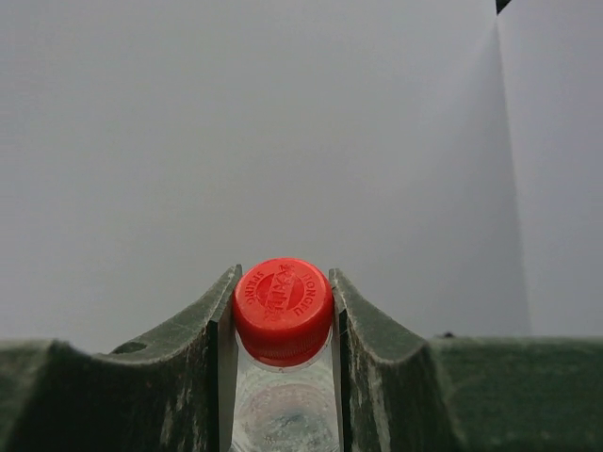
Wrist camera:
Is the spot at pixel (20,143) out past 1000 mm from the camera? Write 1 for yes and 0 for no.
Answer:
0
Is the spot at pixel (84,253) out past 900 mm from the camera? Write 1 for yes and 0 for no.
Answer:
0
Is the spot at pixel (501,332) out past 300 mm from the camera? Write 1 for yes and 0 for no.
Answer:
1
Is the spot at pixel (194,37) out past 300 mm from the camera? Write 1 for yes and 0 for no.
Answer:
1
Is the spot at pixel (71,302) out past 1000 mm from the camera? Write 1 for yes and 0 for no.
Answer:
0
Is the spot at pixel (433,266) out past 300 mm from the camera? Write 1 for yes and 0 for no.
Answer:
1
